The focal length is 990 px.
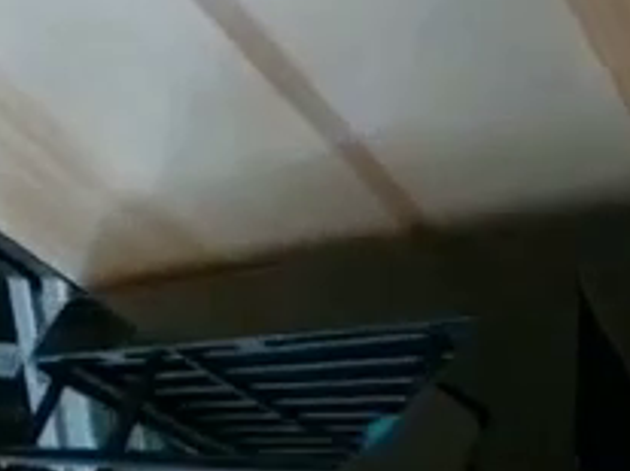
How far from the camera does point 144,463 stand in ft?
0.738

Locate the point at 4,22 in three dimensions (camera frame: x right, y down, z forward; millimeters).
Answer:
(-40, -28, 134)

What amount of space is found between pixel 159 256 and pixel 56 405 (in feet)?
0.189

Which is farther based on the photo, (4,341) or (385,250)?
(4,341)

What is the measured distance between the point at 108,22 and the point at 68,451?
0.444ft

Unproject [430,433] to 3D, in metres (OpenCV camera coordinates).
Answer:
(0.008, 0.013, 0.068)

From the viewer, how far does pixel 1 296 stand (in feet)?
1.357

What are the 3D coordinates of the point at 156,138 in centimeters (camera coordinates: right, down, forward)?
(-2.2, -1.4, 14.8)

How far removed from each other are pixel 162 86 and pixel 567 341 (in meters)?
0.071

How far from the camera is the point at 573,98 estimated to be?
0.103m

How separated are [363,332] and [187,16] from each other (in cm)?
5.3

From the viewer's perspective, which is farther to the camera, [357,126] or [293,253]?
[293,253]

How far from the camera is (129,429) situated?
225 mm

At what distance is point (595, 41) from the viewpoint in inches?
3.69

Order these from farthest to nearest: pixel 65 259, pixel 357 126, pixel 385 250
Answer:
pixel 65 259 → pixel 385 250 → pixel 357 126

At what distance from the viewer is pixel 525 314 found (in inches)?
3.49

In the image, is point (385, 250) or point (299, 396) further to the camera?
point (299, 396)

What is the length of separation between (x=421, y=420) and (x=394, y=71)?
0.052m

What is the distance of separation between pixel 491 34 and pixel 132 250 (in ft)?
0.356

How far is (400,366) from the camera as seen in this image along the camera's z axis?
0.150 meters

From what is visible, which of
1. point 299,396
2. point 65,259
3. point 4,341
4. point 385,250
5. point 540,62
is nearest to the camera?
point 540,62

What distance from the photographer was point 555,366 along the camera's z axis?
0.078 m

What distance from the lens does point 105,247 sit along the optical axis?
195mm
